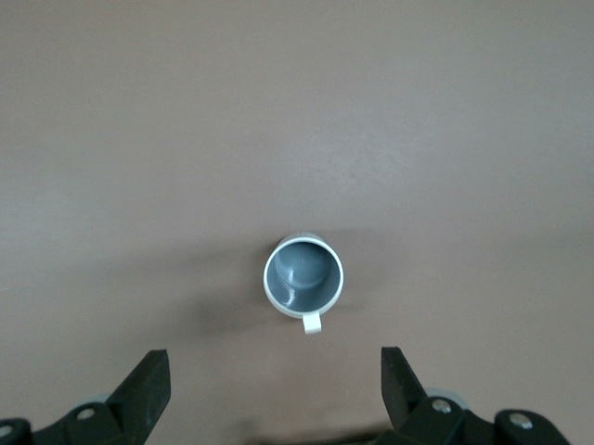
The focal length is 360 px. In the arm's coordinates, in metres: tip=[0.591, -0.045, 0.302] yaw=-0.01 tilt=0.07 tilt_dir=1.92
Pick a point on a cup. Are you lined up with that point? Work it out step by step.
Cup: at (303, 273)
Spot straight below the gripper: (294, 259)
Error right in the picture ≈ 0.012 m
Error up in the picture ≈ -0.019 m
Picture right, in the arm's axes = (cos(yaw), sin(yaw)) = (cos(-0.01), sin(-0.01)) = (1.000, -0.010)
Picture up, in the arm's axes = (-sin(yaw), cos(yaw)) = (0.010, 1.000)
Move = error right × picture right + error up × picture up = 0.012 × (1.000, -0.010) + (-0.019) × (0.010, 1.000) = (0.012, -0.019) m
Goal = tip + move = (0.591, -0.045) + (0.012, -0.019) = (0.603, -0.064) m
Length of the move = √(0.012² + (-0.019)²) = 0.022 m
Lined up (within 0.02 m)? 0.022 ≥ 0.02, so no
